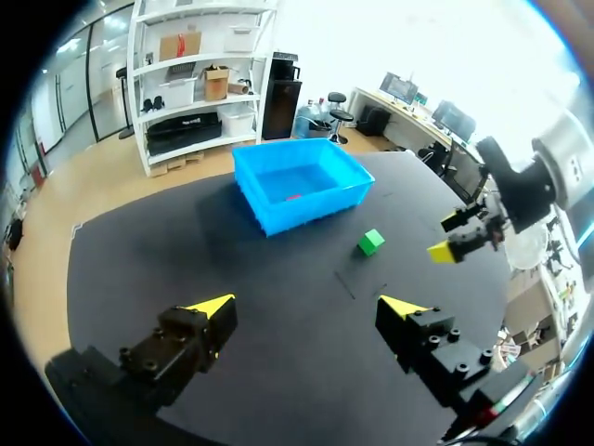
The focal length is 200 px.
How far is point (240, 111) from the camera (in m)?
1.528
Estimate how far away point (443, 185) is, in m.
0.627
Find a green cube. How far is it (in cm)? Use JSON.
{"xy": [370, 241], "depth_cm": 30.9}
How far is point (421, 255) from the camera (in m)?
0.354
